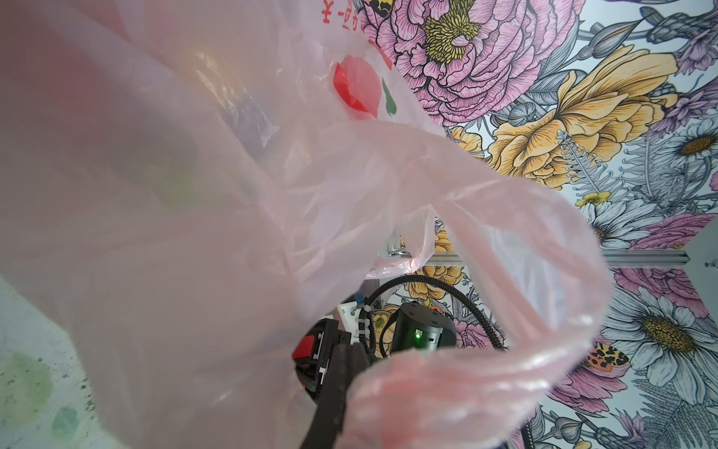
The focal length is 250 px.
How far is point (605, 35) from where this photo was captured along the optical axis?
417mm

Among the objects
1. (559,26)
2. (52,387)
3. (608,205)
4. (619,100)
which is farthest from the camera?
(608,205)

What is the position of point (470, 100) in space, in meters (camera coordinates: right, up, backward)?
(0.248, 0.230, -0.527)

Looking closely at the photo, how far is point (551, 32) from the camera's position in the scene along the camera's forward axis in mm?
423

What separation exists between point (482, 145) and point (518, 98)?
11.6cm

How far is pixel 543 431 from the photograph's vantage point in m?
0.670

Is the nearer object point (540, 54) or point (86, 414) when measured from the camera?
point (86, 414)

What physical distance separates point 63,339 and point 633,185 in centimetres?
103.5

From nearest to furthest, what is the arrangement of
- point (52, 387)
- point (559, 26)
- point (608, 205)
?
point (52, 387) → point (559, 26) → point (608, 205)

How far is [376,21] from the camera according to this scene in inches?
17.33

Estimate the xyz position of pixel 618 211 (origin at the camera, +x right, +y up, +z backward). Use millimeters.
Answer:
(749, 15, -705)

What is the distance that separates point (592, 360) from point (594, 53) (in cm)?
75.8

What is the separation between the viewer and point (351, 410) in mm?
63

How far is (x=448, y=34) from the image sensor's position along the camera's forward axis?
443mm

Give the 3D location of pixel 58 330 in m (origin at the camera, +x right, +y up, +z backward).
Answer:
(-0.208, -0.075, -0.178)

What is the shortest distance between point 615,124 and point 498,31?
0.336 meters

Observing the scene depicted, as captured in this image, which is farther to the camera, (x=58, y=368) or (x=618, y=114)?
(x=618, y=114)

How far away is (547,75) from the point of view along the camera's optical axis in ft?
1.554

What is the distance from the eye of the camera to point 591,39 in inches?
16.67

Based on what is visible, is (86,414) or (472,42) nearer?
(86,414)

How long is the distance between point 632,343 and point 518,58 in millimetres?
824

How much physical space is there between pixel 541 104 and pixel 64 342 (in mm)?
749

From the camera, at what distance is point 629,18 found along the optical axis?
39.8cm
